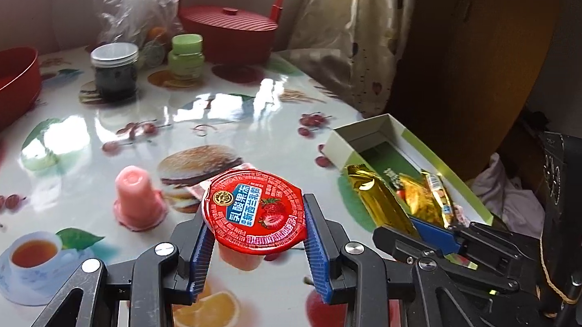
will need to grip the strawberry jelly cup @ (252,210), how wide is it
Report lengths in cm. Best guess: 4.3 cm.
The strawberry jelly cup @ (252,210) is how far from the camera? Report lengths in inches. The camera is 4.0 in from the strawberry jelly cup @ (252,210).
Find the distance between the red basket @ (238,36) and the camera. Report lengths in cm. The camera is 43.5 cm from the red basket @ (238,36).
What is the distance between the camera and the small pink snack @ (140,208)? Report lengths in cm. 17.9 cm, roughly.
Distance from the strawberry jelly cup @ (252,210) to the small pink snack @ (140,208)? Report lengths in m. It comes to 0.121 m.
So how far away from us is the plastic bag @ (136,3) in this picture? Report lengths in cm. It's roughly 34.0 cm from the lens.
